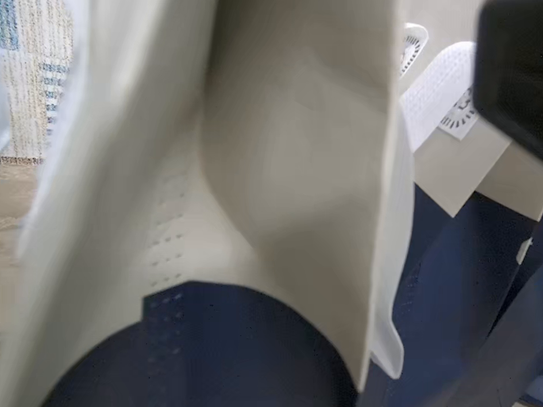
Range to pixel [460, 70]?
approx. 13.2 cm
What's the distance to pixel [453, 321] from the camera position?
approx. 15.8 cm
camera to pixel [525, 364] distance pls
approx. 22.7 cm
